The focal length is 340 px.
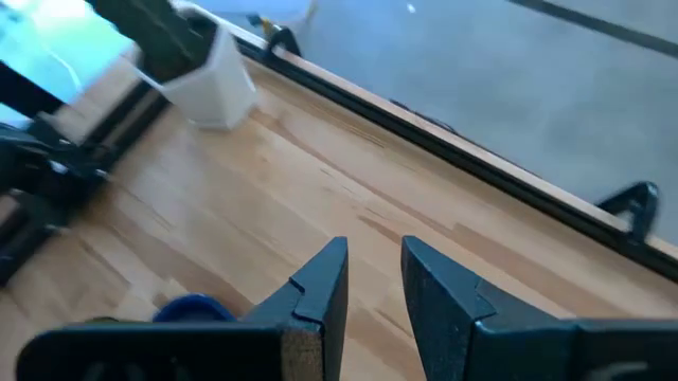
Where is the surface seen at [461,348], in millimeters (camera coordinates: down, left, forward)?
(30, -22, 65)

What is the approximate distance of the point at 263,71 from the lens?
0.614m

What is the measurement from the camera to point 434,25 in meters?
1.675

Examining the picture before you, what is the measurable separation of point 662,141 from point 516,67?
62.2 centimetres

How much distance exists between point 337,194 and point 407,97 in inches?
45.77

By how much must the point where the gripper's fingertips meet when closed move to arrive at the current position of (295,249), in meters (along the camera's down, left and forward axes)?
(0.063, 0.081, 0.383)

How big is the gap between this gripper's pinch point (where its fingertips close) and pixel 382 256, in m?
0.371

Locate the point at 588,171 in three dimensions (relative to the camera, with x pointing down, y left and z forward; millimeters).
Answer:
(-78, -940, 1312)

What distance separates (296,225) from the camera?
504 millimetres

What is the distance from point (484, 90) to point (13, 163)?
154.6 cm

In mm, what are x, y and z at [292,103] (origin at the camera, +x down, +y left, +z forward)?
(-150, 87, 580)

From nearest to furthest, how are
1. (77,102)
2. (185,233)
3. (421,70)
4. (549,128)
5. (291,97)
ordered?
(185,233), (291,97), (77,102), (549,128), (421,70)

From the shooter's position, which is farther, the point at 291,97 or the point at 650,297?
the point at 291,97

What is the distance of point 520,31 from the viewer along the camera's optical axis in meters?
1.588

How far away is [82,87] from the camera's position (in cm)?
65.7

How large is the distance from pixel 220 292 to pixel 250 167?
0.636 feet

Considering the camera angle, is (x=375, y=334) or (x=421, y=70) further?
(x=421, y=70)

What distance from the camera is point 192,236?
1.712ft

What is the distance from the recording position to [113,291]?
0.508 metres

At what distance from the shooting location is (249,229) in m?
0.513

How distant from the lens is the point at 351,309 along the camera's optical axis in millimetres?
453

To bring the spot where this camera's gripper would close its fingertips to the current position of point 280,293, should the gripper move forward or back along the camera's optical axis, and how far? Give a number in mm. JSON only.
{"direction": "back", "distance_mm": 42}

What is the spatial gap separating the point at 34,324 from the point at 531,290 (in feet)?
2.316

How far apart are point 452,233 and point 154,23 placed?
456 mm

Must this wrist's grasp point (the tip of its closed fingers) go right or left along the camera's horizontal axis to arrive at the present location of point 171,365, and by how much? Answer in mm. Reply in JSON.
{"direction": "left", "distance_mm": 29}

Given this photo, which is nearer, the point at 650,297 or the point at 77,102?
the point at 650,297

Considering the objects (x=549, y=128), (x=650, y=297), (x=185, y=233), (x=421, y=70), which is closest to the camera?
(x=650, y=297)
